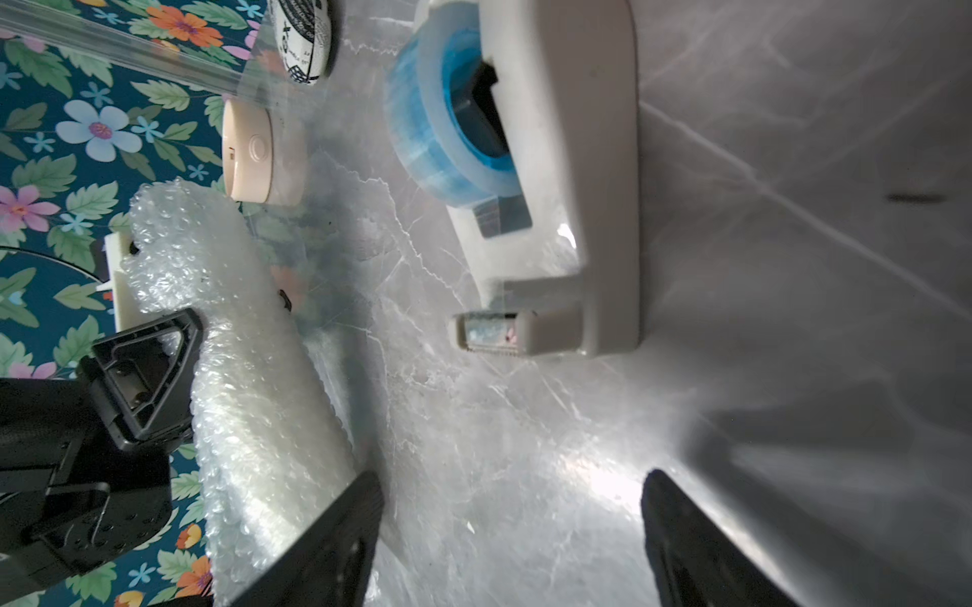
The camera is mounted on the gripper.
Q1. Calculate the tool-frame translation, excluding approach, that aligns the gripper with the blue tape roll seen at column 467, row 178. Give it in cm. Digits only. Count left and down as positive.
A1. (0.9, -7.4)

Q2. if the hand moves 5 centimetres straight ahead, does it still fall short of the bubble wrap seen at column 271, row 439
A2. yes

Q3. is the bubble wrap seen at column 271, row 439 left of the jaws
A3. yes

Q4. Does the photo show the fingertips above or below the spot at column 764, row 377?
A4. below

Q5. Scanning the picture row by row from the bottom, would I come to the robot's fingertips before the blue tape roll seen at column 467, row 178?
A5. yes

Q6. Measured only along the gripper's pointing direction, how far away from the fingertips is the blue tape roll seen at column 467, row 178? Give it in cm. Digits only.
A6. 3.0

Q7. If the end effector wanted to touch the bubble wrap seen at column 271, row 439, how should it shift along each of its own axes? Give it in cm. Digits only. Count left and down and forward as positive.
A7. (13.8, 7.5, 8.3)

